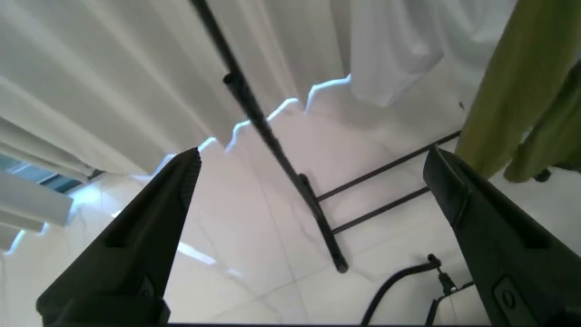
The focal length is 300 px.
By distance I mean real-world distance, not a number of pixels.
1. how far point 302,135 from point 478,311
A rough figure will do. Write numbers in words.
thirty-five inches
2. camera distance: point 280,236 less than point 478,311?
no
3. What depth would a depth sensor at the camera report for point 43,153? A rough figure will do. Write numbers in words.
forty-nine inches
4. Which is more close to camera, point 302,135 or point 339,223?
point 339,223
5. Find which of point 170,50 and point 199,196 lies farther from the camera.
point 199,196
